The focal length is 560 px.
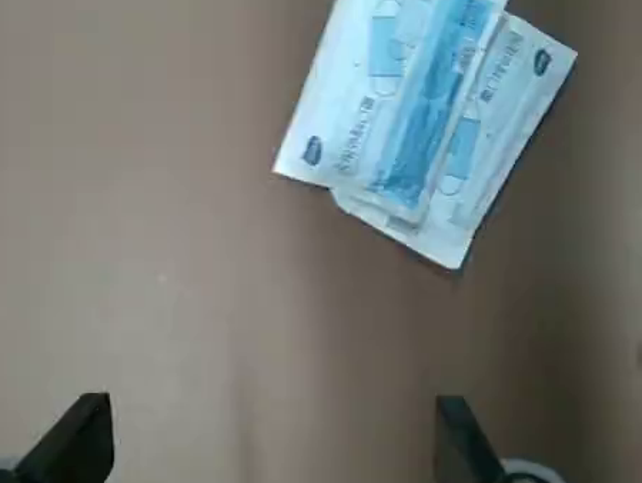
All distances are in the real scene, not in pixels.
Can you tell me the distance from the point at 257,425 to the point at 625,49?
1.729ft

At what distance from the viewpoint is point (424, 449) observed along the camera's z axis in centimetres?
58.0

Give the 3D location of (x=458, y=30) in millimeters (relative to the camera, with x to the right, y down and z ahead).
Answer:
(127, -195, 507)

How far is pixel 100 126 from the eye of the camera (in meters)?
0.507

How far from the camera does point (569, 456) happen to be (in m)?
0.600

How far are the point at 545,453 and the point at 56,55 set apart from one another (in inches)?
24.84

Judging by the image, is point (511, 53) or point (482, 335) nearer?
point (511, 53)

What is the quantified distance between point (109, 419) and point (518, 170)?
500mm

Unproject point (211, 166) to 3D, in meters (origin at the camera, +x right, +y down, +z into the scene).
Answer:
(-0.104, -0.071, 0.522)

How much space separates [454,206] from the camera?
1.766ft

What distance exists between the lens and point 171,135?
51.4 cm

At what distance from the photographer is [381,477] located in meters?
0.578

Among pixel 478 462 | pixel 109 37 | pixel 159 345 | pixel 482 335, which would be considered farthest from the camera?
pixel 482 335

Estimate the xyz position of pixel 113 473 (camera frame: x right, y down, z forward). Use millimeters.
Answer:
(-206, 229, 547)

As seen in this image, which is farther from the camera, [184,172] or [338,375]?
[338,375]

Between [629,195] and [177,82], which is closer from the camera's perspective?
[177,82]

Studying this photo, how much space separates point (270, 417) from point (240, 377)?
51 millimetres

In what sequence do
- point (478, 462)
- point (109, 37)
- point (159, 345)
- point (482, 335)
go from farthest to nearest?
point (482, 335)
point (159, 345)
point (109, 37)
point (478, 462)

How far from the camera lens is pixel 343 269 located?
0.548 metres

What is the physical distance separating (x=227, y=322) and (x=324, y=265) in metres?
0.110

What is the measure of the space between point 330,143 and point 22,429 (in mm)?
405

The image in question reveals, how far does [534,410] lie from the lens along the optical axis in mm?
588

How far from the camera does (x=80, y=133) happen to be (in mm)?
505
